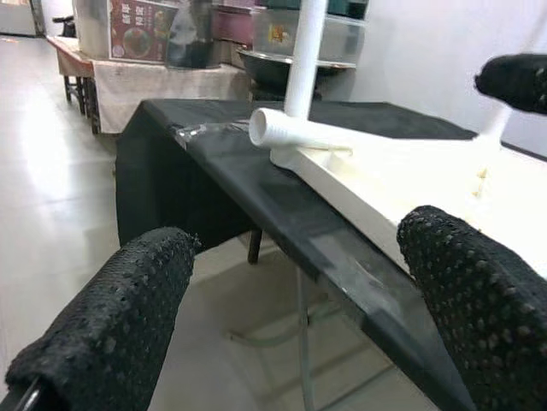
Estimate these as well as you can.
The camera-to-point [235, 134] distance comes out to 61 centimeters.
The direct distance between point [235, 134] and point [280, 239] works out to 30 centimeters.
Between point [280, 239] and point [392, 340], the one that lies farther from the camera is point [280, 239].
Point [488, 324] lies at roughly 7 centimeters from the camera.
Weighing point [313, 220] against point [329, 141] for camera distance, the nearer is point [313, 220].
